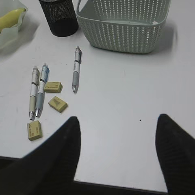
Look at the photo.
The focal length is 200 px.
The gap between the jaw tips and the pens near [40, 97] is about 32.8 cm.
